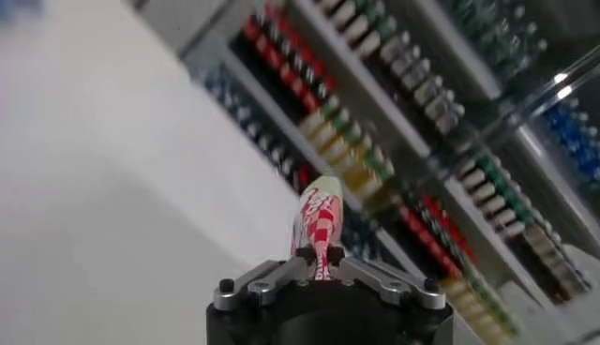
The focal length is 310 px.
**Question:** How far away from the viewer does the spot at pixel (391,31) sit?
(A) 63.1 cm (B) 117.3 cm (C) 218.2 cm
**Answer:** B

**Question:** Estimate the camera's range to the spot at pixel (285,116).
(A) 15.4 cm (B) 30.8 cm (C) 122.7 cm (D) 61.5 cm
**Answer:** C

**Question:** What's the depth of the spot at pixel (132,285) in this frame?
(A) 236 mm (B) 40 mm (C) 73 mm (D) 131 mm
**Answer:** A

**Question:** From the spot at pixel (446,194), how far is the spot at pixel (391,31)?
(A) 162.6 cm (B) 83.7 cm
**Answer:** B

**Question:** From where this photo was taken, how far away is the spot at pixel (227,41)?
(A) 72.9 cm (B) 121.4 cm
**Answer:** B

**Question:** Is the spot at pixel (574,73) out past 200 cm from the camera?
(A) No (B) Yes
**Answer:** A

